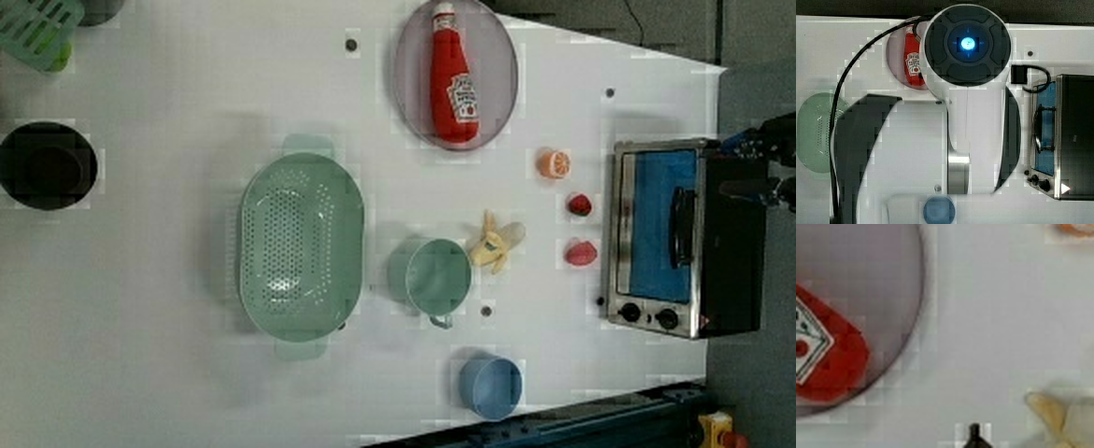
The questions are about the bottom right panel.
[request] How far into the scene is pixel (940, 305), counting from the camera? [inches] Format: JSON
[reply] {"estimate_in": 21.6}
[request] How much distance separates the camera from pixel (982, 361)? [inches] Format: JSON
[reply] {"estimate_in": 21.5}
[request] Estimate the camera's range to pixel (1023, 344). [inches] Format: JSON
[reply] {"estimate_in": 21.5}
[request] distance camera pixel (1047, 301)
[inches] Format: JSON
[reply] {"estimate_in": 21.5}
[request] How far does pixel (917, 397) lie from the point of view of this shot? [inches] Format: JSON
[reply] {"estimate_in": 21.6}
